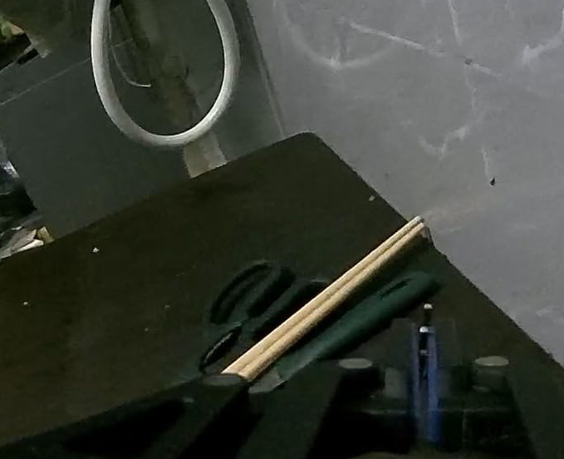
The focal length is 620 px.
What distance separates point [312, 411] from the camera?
0.085 m
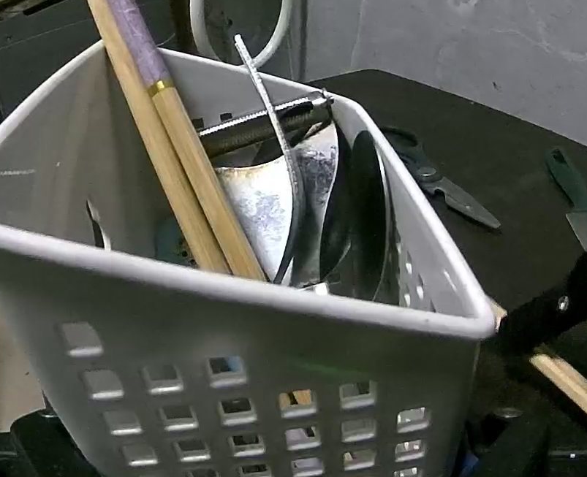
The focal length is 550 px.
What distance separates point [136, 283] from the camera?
0.069 m
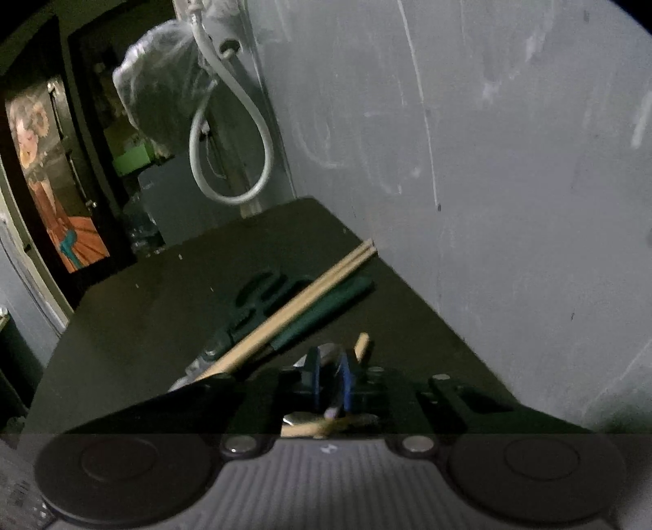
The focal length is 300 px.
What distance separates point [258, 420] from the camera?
0.066 m
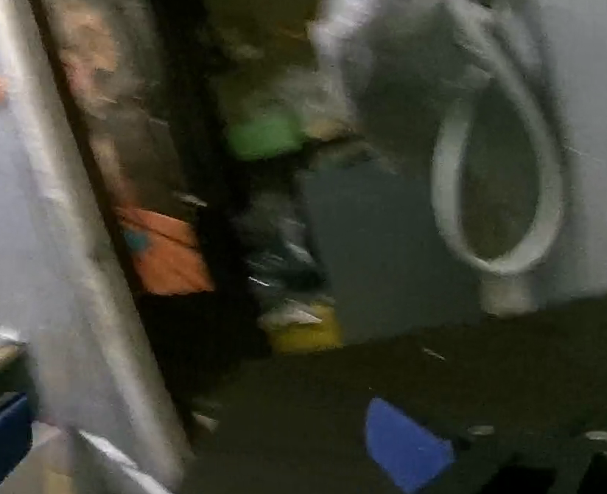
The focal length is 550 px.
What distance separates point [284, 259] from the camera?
1.929 m
